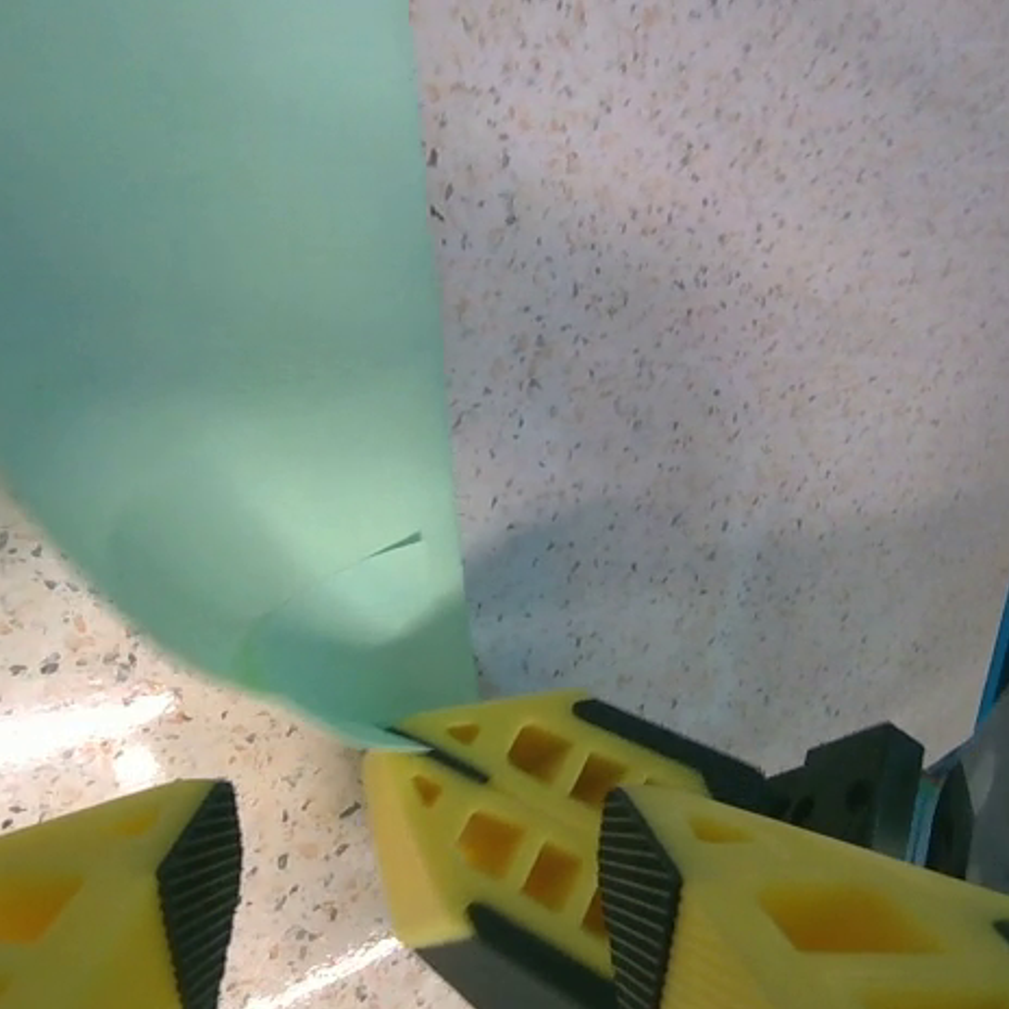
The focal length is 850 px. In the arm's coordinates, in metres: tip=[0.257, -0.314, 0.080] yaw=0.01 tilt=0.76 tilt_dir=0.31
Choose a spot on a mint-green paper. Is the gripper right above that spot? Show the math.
Mint-green paper: at (135, 207)
Spot straight below the gripper: (144, 632)
Offset right in the image ≈ 0.005 m
Offset up in the image ≈ 0.069 m
Image right, in the arm's axes = (cos(yaw), sin(yaw)) = (cos(0.01), sin(0.01)) = (1.000, 0.010)
Image up, in the arm's axes = (-sin(yaw), cos(yaw)) = (-0.010, 1.000)
Move = offset right × image right + offset up × image up = 0.005 × (1.000, 0.010) + 0.069 × (-0.010, 1.000) = (0.004, 0.069) m
Target = tip + move = (0.257, -0.314) + (0.004, 0.069) = (0.261, -0.245) m
Length of the move = √(0.004² + 0.069²) = 0.069 m
Lined up (within 0.02 m)? 0.069 ≥ 0.02, so no
